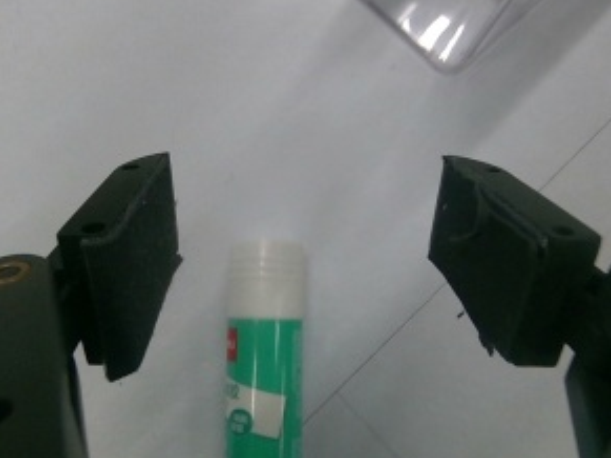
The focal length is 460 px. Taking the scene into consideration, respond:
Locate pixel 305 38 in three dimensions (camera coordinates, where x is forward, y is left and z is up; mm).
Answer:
(185, 0, 77)

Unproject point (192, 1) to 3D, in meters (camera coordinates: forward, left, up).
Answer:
(0.187, 0.048, 0.095)

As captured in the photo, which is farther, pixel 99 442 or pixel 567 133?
pixel 567 133

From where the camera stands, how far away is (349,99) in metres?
0.180

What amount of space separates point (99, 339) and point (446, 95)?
0.155 metres

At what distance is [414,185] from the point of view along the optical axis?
17.5 centimetres

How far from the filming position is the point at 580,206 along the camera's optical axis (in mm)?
175

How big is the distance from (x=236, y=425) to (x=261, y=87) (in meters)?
0.124

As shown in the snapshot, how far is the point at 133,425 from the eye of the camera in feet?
0.509

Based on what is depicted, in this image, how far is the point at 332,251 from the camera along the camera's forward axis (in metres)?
0.169

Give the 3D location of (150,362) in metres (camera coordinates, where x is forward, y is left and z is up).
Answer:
(0.159, 0.056, -0.048)

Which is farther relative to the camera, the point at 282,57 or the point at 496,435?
the point at 282,57

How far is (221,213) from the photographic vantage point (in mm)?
170

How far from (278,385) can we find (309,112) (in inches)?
4.03

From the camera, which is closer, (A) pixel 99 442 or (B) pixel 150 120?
(A) pixel 99 442

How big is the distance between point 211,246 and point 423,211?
8.0 centimetres

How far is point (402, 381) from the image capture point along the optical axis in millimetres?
161

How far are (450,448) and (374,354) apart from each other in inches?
1.57

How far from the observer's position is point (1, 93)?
6.97 inches

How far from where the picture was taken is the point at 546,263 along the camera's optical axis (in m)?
0.079

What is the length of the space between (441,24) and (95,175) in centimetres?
15.0
